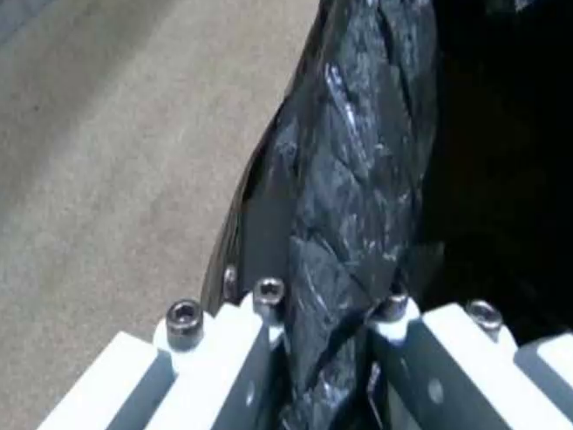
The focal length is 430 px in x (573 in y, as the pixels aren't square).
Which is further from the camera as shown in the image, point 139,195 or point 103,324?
point 139,195

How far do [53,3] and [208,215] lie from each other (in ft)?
1.048

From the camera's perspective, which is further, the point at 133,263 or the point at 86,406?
the point at 133,263

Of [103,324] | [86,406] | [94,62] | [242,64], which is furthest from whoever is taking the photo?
[242,64]

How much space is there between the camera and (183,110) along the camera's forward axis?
548mm

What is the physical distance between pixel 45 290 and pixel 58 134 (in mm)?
150

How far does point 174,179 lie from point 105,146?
8.8 centimetres

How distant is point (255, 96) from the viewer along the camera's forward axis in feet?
1.912

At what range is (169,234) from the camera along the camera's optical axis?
47.2cm

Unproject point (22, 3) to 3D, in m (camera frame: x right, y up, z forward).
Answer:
(-0.331, 0.198, 0.504)

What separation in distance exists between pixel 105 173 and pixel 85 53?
14.9 cm

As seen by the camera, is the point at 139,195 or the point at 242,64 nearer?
the point at 139,195

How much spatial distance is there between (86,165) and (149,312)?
15.6 centimetres

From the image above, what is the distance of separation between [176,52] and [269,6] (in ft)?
0.572

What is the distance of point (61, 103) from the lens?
19.75 inches

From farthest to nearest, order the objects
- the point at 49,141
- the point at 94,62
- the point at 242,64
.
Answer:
1. the point at 242,64
2. the point at 94,62
3. the point at 49,141

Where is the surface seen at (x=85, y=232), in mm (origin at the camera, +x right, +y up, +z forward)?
(-217, -14, 447)

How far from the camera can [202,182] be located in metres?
0.509

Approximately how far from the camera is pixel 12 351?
384 mm

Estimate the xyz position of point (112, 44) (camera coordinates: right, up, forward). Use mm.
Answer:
(-237, 176, 562)

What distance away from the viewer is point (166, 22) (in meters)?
0.604

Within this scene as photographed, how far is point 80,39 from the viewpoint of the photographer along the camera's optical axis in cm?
55.0

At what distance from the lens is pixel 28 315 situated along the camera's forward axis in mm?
399
